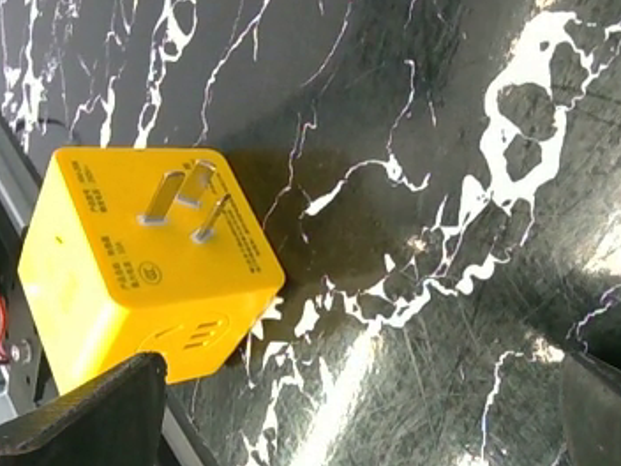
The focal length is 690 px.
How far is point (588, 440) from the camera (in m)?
0.133
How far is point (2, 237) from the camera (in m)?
0.410
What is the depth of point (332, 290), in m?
0.209
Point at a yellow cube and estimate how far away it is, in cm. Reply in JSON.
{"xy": [147, 255], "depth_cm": 20.0}
